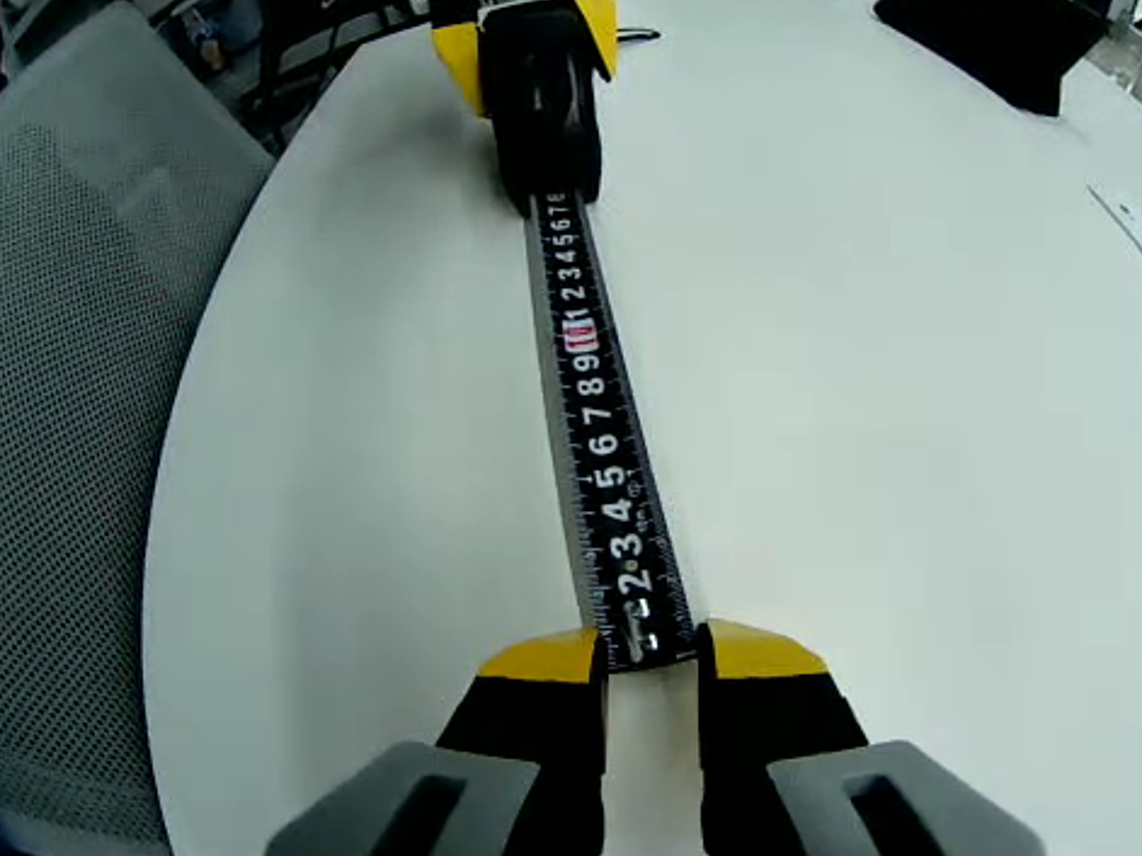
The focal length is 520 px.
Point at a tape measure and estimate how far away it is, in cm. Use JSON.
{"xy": [636, 605], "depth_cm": 12.2}
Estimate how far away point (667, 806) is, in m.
0.099
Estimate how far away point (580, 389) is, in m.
0.159
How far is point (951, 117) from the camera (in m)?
0.282
